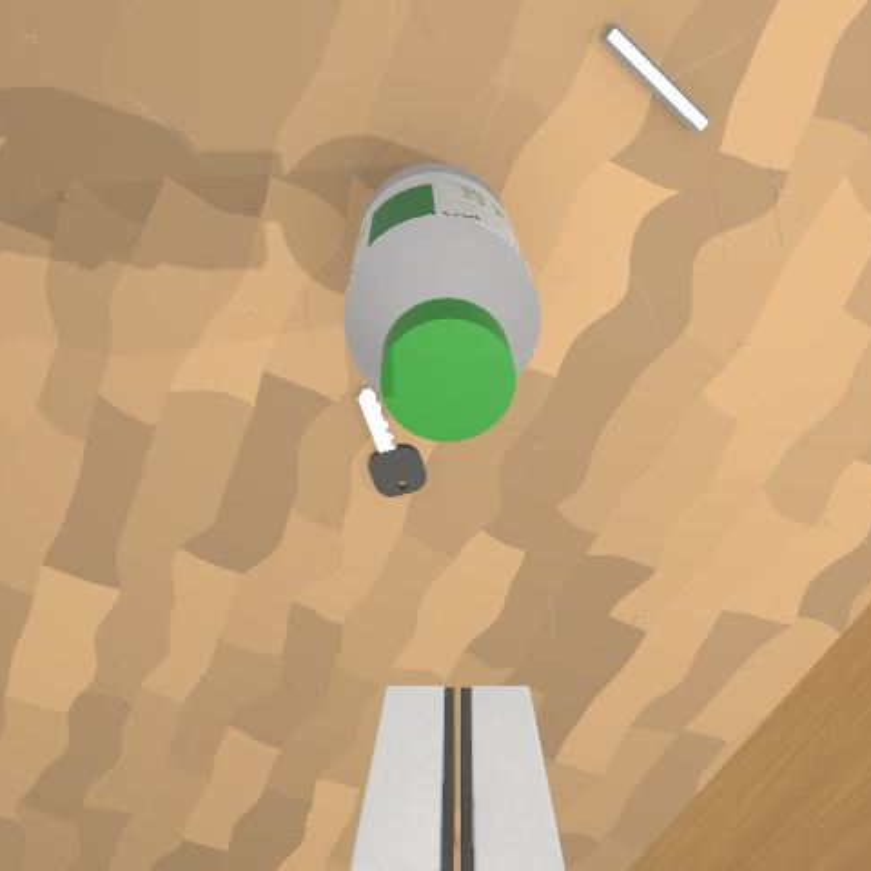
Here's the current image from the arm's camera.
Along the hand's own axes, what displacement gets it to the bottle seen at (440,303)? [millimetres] 4 millimeters to the left, 33 millimeters up and 91 millimeters forward
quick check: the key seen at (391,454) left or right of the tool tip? left
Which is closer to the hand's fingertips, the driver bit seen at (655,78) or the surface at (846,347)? the driver bit seen at (655,78)
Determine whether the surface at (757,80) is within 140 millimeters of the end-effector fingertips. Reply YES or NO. NO
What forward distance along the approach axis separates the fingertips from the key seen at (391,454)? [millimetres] around 194 millimeters
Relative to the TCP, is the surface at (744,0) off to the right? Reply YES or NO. YES
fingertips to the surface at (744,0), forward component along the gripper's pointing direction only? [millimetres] around 198 millimeters
